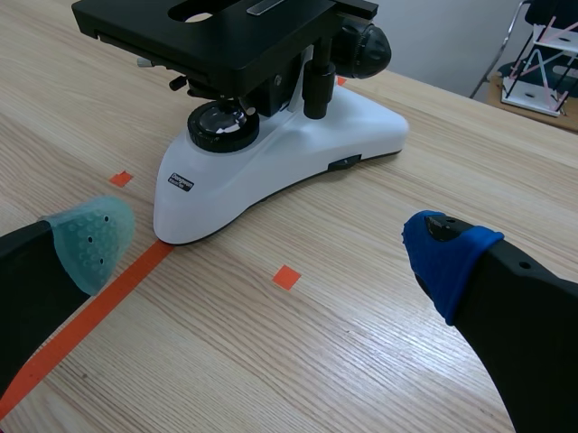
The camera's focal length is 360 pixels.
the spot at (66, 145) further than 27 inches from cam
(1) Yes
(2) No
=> (2)
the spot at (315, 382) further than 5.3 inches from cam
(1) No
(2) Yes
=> (2)
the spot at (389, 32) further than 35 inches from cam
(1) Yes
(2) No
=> (1)
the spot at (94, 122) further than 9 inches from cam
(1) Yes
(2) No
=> (1)
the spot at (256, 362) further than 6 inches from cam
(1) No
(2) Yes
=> (2)
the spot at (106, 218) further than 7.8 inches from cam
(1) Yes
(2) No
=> (2)
